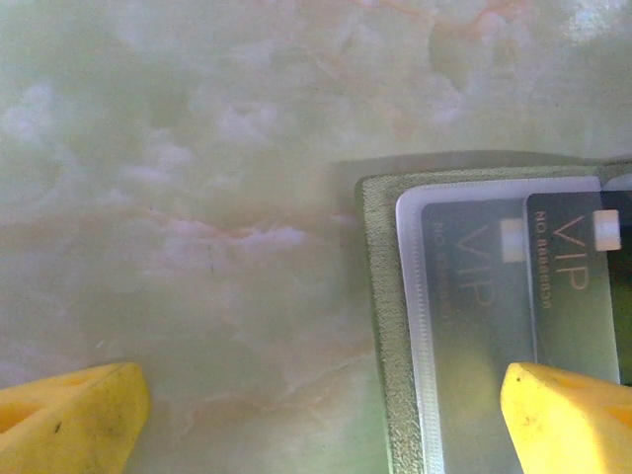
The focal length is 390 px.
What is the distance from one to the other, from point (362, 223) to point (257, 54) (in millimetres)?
53

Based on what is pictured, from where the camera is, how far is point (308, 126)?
0.341 ft

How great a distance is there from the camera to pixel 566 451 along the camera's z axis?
0.233ft

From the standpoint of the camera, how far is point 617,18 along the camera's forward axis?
0.409ft

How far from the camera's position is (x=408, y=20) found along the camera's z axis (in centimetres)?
11.1

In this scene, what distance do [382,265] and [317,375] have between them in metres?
0.034

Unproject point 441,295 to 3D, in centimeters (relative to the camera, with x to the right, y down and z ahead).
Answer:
(3.1, 1.4, 9.5)

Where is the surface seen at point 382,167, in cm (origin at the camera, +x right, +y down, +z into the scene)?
(1.8, -1.9, 10.8)

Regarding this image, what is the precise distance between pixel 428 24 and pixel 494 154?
1.68 inches

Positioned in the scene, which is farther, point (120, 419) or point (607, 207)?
point (607, 207)

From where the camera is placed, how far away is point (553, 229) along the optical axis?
10.2 cm

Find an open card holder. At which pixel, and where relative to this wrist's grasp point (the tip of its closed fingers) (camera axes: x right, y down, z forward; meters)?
(378, 296), offset (0.014, -0.015, 0.000)

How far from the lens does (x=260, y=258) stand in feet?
0.329

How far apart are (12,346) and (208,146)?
0.065 meters

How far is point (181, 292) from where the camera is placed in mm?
96

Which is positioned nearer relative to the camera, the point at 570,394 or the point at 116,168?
the point at 570,394

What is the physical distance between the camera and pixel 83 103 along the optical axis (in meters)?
0.094

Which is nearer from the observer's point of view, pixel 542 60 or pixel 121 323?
pixel 121 323
